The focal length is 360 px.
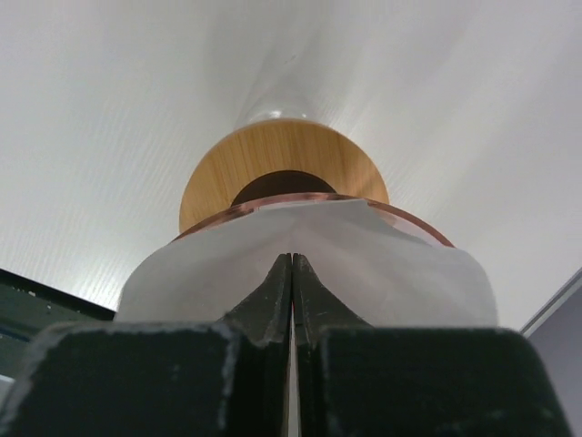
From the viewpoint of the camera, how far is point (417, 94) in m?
0.319

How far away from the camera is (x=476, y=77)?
1.044 ft

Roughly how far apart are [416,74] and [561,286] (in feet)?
1.051

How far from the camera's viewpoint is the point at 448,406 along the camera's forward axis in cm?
2.9

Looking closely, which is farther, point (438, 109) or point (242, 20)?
point (438, 109)

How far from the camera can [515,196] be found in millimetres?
370

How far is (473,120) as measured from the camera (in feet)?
1.095

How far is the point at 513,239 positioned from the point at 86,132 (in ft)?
1.455

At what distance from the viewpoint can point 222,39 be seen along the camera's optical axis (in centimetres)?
28.8

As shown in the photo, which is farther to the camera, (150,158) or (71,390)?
(150,158)

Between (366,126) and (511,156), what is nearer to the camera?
(366,126)

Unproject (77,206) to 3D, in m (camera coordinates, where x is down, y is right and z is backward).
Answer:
(-0.014, -0.205, -0.333)

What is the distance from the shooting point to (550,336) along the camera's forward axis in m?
0.482

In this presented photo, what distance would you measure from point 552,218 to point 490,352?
44.2 cm

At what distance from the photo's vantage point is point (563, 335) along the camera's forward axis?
469mm

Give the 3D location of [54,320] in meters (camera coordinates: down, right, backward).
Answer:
(0.106, -0.258, -0.377)

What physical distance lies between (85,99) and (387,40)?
261mm

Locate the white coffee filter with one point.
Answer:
(382, 259)

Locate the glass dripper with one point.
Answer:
(414, 223)
